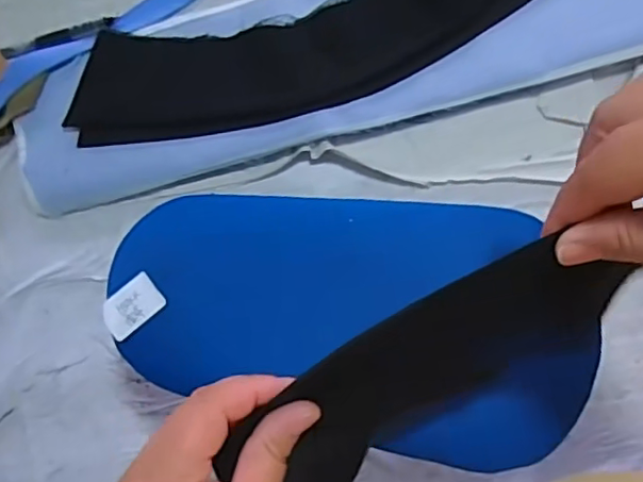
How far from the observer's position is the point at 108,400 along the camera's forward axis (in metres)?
0.485

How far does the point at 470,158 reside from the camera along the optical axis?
0.473 m

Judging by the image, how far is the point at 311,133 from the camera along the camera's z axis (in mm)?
472

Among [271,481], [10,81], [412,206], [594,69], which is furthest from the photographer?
[10,81]

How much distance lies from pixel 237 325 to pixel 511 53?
10.76 inches

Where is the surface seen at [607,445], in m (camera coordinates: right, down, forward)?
(0.202, 0.145, 0.438)

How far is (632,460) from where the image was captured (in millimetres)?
434

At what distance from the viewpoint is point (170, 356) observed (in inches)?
14.05

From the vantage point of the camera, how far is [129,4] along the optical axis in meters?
0.521

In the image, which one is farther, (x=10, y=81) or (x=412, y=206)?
(x=10, y=81)

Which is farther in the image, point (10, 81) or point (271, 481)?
point (10, 81)

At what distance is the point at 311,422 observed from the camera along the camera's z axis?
26.7cm

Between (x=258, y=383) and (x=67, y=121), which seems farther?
(x=67, y=121)

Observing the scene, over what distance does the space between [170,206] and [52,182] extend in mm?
182

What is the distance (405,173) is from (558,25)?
147 mm

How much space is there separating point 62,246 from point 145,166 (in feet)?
0.302

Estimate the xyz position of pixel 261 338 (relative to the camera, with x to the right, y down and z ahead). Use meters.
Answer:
(-0.036, 0.059, 0.370)

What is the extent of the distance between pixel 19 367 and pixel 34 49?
0.259 m

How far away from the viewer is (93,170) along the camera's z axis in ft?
1.627

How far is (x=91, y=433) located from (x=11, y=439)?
0.216ft

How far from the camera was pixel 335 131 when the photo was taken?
46.7 centimetres

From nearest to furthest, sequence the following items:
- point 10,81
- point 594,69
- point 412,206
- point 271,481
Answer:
1. point 271,481
2. point 412,206
3. point 594,69
4. point 10,81

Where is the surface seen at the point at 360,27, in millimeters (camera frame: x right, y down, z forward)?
(29, -160, 483)
